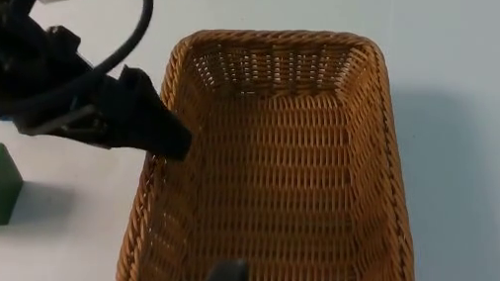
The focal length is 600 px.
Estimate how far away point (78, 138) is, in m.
0.386
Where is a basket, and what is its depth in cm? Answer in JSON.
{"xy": [271, 183], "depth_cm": 53.6}
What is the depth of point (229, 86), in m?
0.614
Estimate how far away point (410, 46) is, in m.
0.678
